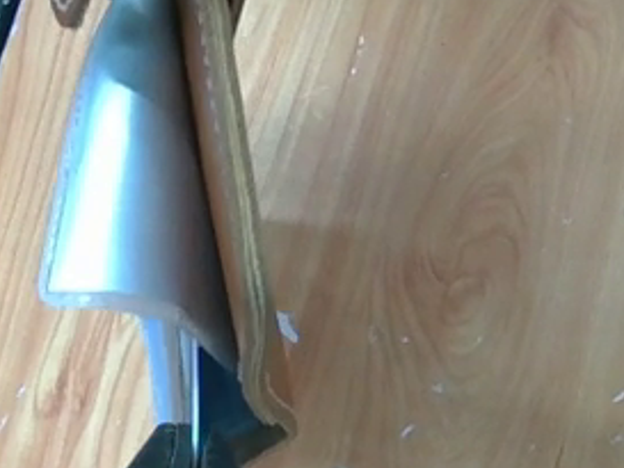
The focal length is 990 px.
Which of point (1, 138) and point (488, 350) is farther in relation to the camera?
point (1, 138)

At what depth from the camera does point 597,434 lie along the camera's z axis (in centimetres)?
25.3

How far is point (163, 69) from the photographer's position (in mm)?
124

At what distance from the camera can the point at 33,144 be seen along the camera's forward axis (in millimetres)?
313

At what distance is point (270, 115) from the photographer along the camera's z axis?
0.982ft

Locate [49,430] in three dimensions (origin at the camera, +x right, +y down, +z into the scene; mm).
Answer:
(-78, 58, 283)

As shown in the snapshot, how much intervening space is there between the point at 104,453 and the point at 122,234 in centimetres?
17.2

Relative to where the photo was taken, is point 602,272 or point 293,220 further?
point 293,220

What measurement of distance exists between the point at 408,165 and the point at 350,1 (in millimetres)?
56

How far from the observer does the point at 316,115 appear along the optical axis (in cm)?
29.6

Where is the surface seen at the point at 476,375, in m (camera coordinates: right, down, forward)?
(0.043, 0.038, 0.263)

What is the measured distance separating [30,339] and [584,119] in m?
0.172

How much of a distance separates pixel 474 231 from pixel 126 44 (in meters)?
0.167

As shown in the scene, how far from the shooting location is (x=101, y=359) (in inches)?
11.27

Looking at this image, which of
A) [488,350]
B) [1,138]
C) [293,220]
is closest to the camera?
[488,350]

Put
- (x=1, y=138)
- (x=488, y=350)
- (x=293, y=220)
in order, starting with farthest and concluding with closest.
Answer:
1. (x=1, y=138)
2. (x=293, y=220)
3. (x=488, y=350)

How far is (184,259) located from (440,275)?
160 millimetres

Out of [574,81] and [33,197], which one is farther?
[33,197]

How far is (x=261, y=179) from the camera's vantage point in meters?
0.294

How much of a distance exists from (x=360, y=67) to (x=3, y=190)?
11.8 cm

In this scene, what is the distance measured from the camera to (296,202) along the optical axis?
0.289 meters

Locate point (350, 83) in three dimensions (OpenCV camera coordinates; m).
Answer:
(0.011, -0.044, 0.296)

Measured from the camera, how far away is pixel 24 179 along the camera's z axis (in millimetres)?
310
